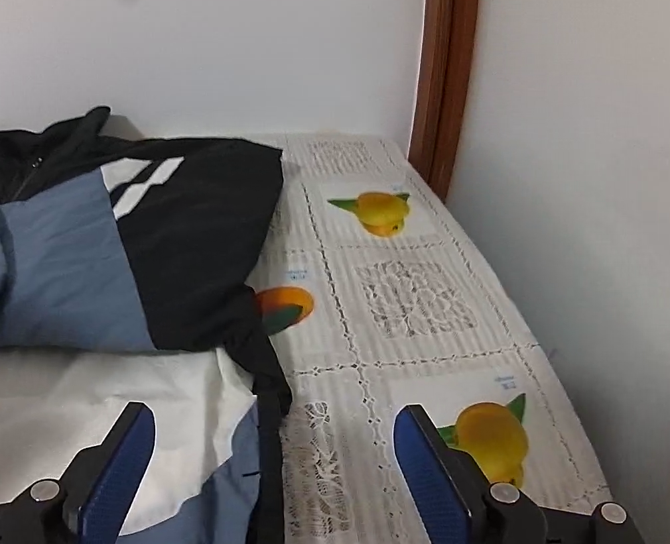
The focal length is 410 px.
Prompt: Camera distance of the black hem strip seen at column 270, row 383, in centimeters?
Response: 21.4 cm

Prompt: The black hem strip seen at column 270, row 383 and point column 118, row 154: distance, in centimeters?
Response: 34.1 cm

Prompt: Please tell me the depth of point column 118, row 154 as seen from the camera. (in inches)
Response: 15.8 in

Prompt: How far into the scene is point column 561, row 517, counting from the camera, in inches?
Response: 2.6 in

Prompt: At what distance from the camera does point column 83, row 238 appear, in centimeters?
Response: 26.6 cm

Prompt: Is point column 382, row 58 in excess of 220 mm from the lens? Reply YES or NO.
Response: YES

